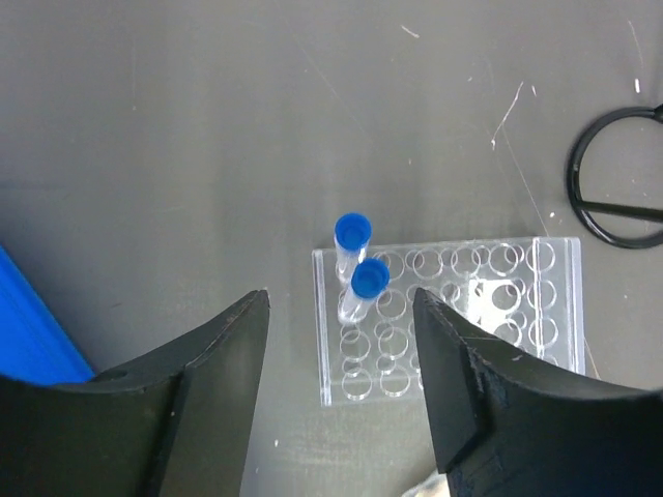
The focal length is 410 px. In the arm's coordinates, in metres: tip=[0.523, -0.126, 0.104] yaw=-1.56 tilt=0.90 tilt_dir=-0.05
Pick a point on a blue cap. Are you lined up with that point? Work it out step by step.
Blue cap: at (369, 282)
Where the gripper would land if lowered vertically: (331, 288)
Gap right in the picture ≈ 0.010 m
Gap up in the picture ≈ 0.007 m
Picture right, in the arm's axes = (cos(yaw), sin(yaw)) = (cos(-1.56), sin(-1.56)) = (0.011, -1.000)
Picture up, in the arm's axes = (-sin(yaw), cos(yaw)) = (1.000, 0.011)
Move = gap right × picture right + gap up × picture up = 0.010 × (0.011, -1.000) + 0.007 × (1.000, 0.011) = (0.007, -0.010) m
Goal = tip + move = (0.523, -0.126) + (0.007, -0.010) = (0.530, -0.136) m
Length of the move = √(0.007² + (-0.010)²) = 0.012 m
Lined up (within 0.02 m)? 0.012 < 0.02, so yes
